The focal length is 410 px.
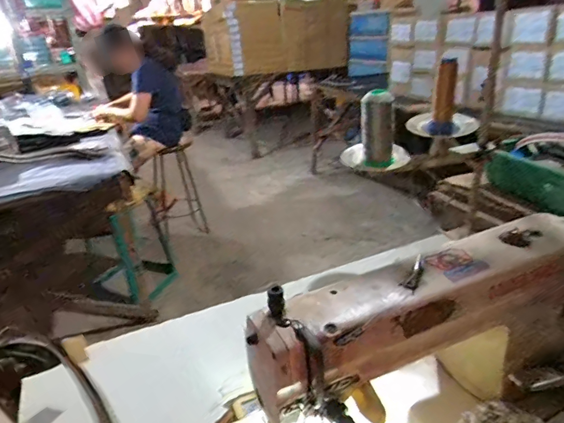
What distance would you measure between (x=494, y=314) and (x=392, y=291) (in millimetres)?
127

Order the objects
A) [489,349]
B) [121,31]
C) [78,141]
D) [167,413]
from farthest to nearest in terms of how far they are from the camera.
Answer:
[121,31], [78,141], [167,413], [489,349]

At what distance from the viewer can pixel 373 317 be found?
1.261ft

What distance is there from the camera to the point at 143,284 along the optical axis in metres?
2.026

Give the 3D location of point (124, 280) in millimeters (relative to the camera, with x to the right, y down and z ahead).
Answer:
(-767, 335, 1997)

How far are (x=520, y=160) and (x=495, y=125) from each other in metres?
1.020

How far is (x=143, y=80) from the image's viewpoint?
2187mm

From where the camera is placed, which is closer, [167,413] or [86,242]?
[167,413]

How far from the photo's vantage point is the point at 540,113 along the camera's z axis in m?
1.788

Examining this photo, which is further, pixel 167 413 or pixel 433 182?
pixel 433 182

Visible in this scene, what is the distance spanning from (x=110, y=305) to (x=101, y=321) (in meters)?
0.084

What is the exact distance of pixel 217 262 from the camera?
2155 mm

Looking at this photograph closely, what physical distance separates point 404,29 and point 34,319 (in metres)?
2.576

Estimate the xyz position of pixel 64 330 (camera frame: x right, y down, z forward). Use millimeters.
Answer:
(-1024, 560, 1930)

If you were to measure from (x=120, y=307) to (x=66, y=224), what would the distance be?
0.468 m

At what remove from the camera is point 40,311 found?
1.885 metres

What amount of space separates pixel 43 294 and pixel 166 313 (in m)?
0.563

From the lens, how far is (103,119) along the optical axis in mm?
2206

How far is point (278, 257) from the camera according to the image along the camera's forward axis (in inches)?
87.50

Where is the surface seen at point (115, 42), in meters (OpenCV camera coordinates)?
(-0.891, -0.905, 2.197)

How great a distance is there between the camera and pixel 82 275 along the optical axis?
76.95 inches

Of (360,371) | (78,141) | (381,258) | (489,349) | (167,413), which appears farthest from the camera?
(78,141)

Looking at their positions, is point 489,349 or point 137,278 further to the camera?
point 137,278
